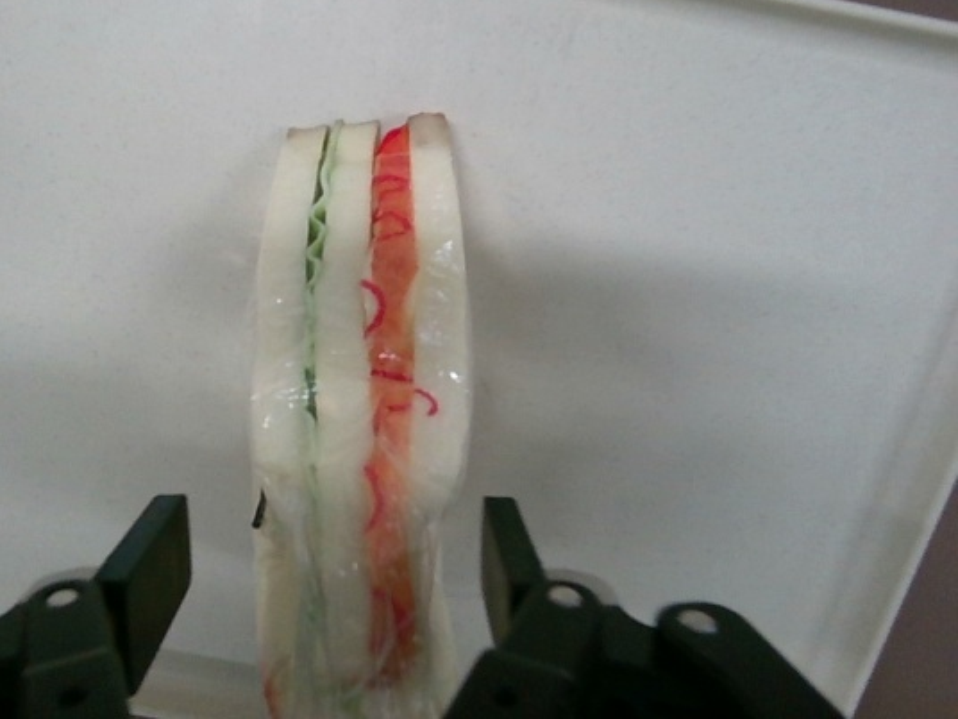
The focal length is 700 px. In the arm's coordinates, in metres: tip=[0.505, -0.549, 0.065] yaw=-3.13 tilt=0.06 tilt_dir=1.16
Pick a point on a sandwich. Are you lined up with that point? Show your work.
Sandwich: at (361, 397)
Going straight down, the gripper lands at: (339, 521)
Gap right in the image ≈ 0.006 m
Gap up in the image ≈ 0.033 m
Image right, in the arm's axes = (cos(yaw), sin(yaw)) = (cos(-3.13), sin(-3.13)) = (-1.000, -0.012)
Image up, in the arm's axes = (-sin(yaw), cos(yaw)) = (0.012, -1.000)
Move = gap right × image right + gap up × image up = 0.006 × (-1.000, -0.012) + 0.033 × (0.012, -1.000) = (-0.006, -0.033) m
Goal = tip + move = (0.505, -0.549) + (-0.006, -0.033) = (0.499, -0.582) m
Distance to move = √((-0.006)² + (-0.033)²) = 0.034 m
Lined up (within 0.02 m)? 0.034 ≥ 0.02, so no
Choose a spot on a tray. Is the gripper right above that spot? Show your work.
Tray: at (31, 220)
Going straight down, the gripper lands at: (339, 521)
Gap right in the image ≈ -0.097 m
Gap up in the image ≈ 0.066 m
Image right, in the arm's axes = (cos(yaw), sin(yaw)) = (cos(-3.13), sin(-3.13)) = (-1.000, -0.012)
Image up, in the arm's axes = (-sin(yaw), cos(yaw)) = (0.012, -1.000)
Move = gap right × image right + gap up × image up = -0.097 × (-1.000, -0.012) + 0.066 × (0.012, -1.000) = (0.098, -0.065) m
Goal = tip + move = (0.505, -0.549) + (0.098, -0.065) = (0.603, -0.614) m
Distance to move = √(0.098² + (-0.065)²) = 0.118 m
Lined up (within 0.02 m)? 0.118 ≥ 0.02, so no
